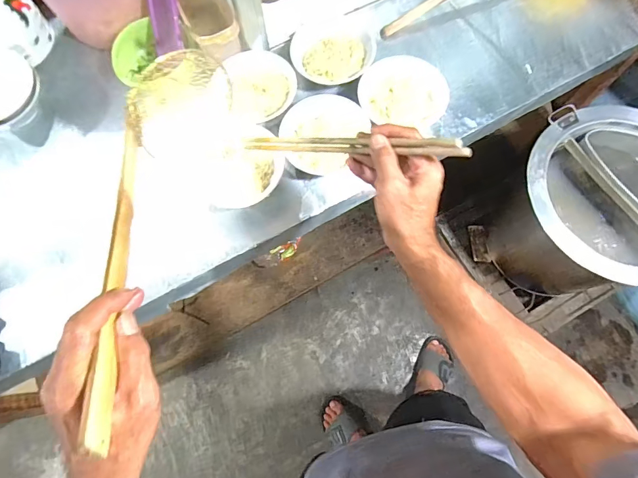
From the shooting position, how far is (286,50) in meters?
0.74

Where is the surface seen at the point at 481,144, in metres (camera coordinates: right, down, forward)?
(0.496, -0.288, 1.161)

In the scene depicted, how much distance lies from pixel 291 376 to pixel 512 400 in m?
1.10

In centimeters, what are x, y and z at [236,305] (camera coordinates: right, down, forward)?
(-27.4, 22.3, 126.7)

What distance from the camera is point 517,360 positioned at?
34.9 centimetres

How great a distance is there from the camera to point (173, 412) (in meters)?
1.33

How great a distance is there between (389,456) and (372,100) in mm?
575

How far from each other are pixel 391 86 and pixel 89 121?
61.0 centimetres

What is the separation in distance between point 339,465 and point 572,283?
93.0 centimetres

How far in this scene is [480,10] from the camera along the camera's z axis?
812 mm

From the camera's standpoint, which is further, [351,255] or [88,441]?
[351,255]

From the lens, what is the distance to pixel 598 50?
762 mm

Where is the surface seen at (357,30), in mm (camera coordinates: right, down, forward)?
(74, -408, 743)

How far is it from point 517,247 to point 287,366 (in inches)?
33.94

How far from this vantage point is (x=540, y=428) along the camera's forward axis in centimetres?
33.6

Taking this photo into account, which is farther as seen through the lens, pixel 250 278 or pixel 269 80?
pixel 250 278

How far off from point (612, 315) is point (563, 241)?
863mm

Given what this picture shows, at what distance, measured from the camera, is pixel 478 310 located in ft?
1.23

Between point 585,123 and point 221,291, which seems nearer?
point 585,123

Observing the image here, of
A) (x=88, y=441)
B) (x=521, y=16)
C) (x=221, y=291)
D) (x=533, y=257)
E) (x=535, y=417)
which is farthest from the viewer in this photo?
(x=221, y=291)

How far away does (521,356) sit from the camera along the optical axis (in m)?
0.35

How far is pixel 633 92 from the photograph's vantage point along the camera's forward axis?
0.95 m

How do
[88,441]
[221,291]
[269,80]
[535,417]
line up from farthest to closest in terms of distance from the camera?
[221,291] > [269,80] > [535,417] > [88,441]
